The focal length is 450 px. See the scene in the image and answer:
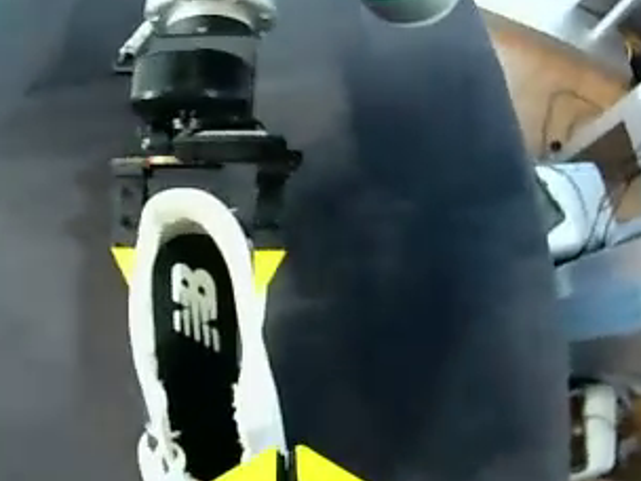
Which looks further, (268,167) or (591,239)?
(591,239)

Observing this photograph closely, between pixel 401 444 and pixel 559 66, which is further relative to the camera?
pixel 559 66

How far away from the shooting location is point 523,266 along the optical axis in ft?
1.262

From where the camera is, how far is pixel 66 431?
0.926 ft

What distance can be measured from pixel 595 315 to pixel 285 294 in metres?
0.577

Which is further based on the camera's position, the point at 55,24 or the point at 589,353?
the point at 589,353

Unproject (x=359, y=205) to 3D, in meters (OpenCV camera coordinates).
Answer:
(0.033, -0.029, 0.373)

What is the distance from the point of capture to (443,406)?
0.337 meters

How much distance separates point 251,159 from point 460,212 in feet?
0.661

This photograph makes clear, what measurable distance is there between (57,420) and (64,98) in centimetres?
29.1

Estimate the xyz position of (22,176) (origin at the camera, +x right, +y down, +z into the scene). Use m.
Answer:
(-0.264, -0.063, 0.332)

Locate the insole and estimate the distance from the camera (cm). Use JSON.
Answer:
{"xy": [192, 315], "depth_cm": 28.7}

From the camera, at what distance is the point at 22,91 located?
35.4cm

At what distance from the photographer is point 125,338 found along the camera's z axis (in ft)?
1.023

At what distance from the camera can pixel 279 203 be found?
0.293 meters

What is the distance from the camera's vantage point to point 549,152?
1387 mm

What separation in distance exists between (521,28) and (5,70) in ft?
5.676

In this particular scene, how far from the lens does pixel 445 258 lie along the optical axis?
373mm
